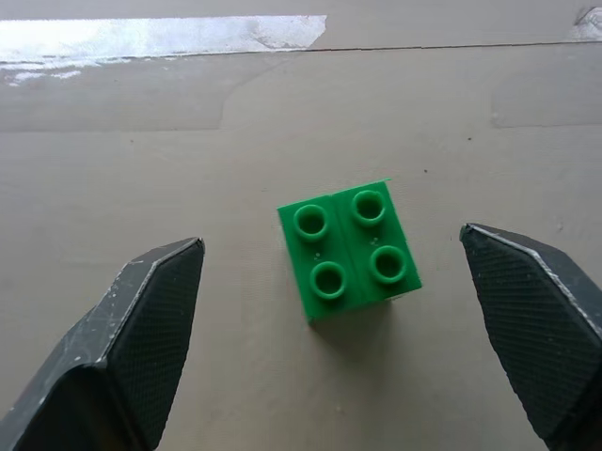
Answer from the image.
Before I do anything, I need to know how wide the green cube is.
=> 0.033 metres
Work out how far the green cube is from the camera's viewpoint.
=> 0.107 metres
